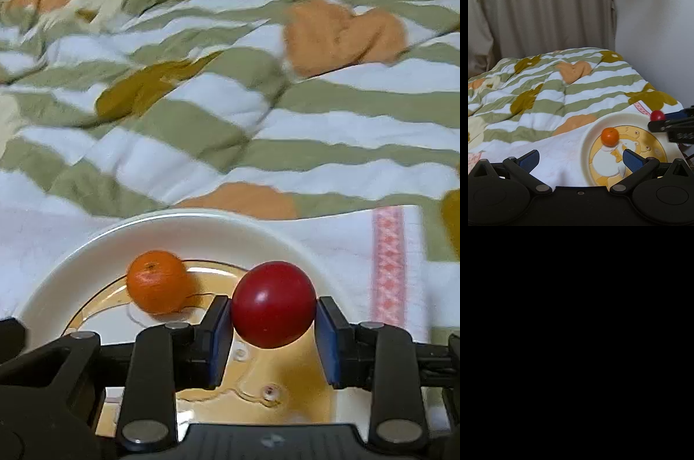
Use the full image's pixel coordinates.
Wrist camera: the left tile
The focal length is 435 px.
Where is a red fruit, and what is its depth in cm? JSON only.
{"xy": [274, 303], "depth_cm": 13.4}
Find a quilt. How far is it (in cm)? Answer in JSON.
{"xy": [265, 106], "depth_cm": 63.2}
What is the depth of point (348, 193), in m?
0.468
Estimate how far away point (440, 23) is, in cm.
71.8
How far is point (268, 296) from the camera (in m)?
0.135
